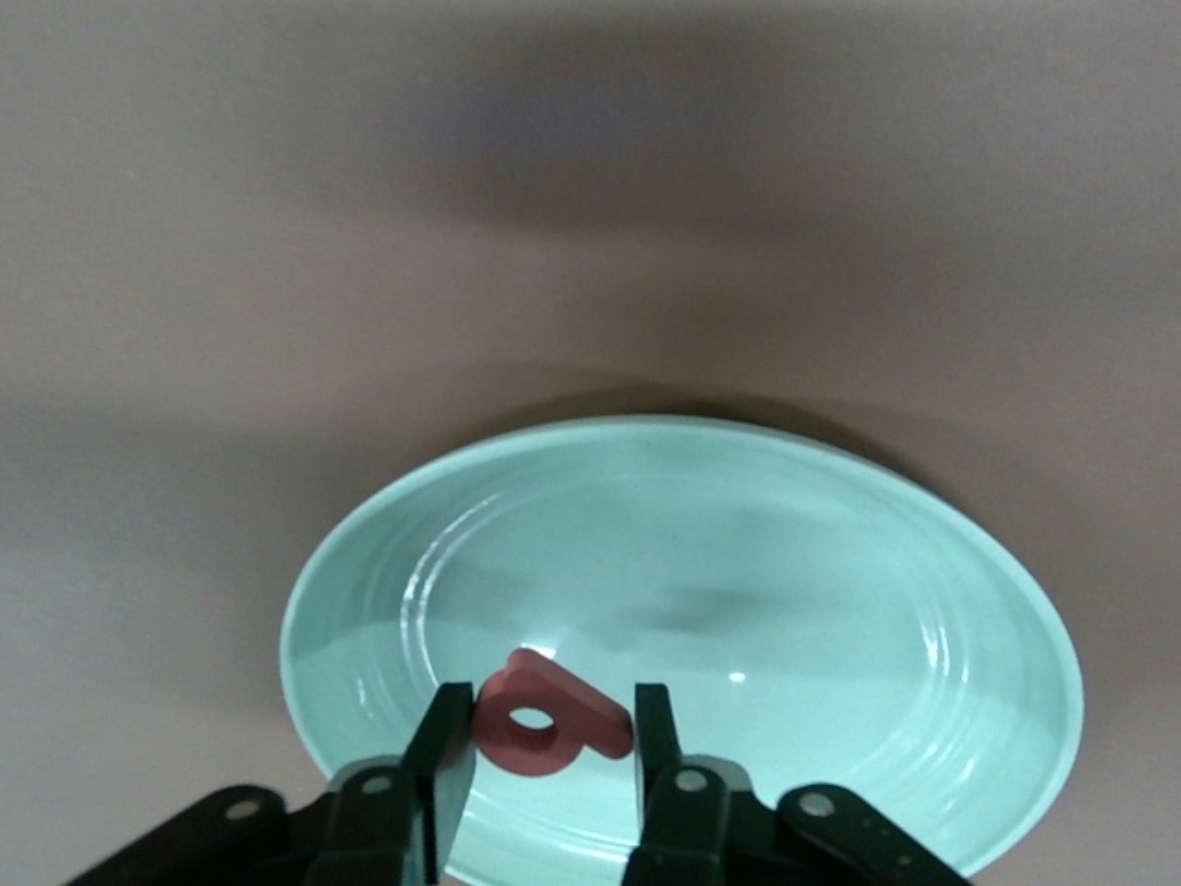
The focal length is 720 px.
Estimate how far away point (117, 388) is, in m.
0.17
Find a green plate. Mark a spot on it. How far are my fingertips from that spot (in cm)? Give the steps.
Where the fingertips would meet: at (551, 721), depth ≈ 16.4 cm
Green plate: at (838, 632), depth ≈ 18.6 cm
Forward = object depth - fingertip depth = 18.6 - 16.4 = 2.2 cm
Right of the fingertips ≈ 7.4 cm
Down from the fingertips ≈ -1.5 cm
Total distance = √(forward² + right² + down²) = √(2.2² + 7.4² + (-1.5)²) = 7.9 cm
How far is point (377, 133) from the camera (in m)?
0.14
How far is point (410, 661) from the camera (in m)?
0.20
